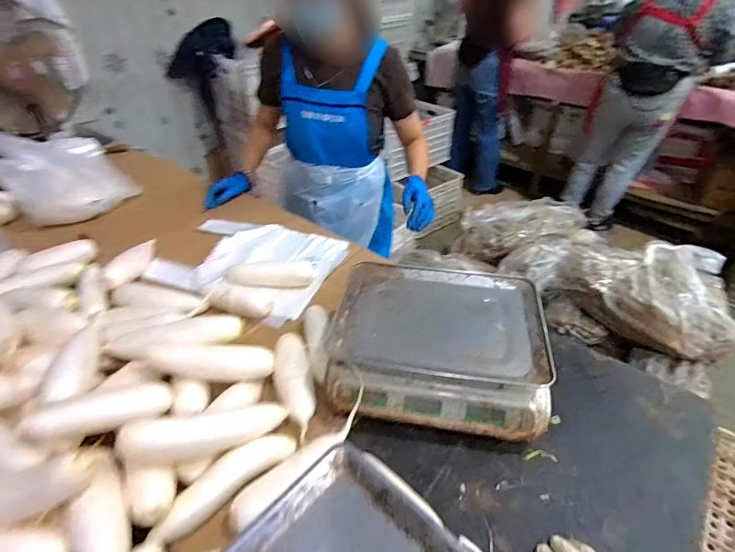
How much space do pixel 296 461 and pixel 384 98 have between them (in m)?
0.838

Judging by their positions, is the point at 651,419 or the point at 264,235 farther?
the point at 264,235

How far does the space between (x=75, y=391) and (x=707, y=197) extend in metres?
2.635

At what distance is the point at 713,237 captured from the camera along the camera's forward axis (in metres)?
2.118

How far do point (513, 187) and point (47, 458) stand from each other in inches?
107.37

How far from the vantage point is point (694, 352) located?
50.07 inches

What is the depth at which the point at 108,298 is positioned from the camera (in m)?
0.792

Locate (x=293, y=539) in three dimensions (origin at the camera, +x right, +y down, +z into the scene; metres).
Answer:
(-0.078, 0.275, 0.424)

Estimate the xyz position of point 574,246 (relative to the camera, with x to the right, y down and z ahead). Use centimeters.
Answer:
(94.0, -13.4, 184.8)

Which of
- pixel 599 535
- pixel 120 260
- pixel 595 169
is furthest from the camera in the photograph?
pixel 595 169

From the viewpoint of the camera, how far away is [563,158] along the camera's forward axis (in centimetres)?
239.0

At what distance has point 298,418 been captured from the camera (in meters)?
0.618

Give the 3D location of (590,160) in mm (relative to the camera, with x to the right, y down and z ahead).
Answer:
(1173, -604, 2135)

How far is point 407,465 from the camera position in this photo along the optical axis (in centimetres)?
59.4

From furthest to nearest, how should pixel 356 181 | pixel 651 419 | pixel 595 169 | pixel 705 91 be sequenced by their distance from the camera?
pixel 595 169
pixel 705 91
pixel 356 181
pixel 651 419

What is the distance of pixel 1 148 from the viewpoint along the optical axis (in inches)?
34.86

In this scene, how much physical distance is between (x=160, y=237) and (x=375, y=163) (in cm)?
63.6

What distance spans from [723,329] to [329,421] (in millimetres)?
1304

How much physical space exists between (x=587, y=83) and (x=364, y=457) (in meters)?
2.230

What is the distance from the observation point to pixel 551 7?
7.416 feet

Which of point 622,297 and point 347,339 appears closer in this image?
point 347,339

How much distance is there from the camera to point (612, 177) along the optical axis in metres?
2.122

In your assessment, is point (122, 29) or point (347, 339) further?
point (122, 29)
